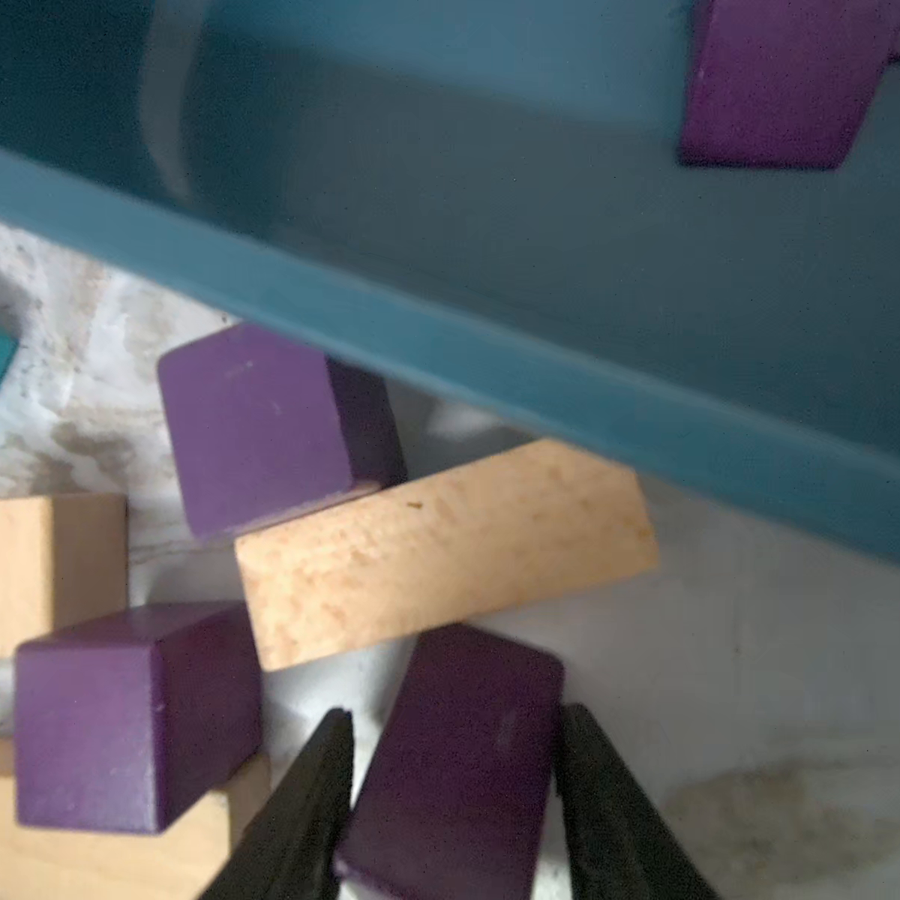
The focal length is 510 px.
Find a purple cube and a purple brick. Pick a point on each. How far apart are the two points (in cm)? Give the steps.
Purple cube: at (139, 688), depth ≈ 8.2 cm
Purple brick: at (445, 826), depth ≈ 7.7 cm
Gap across the image ≈ 5.3 cm
Depth gap = 8.2 - 7.7 = 0.5 cm
Total distance = √(gap across the image² + depth gap²) = √(5.3² + 0.5²) = 5.3 cm
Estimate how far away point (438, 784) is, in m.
0.081
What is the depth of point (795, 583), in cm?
9.2
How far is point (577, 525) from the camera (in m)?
0.084
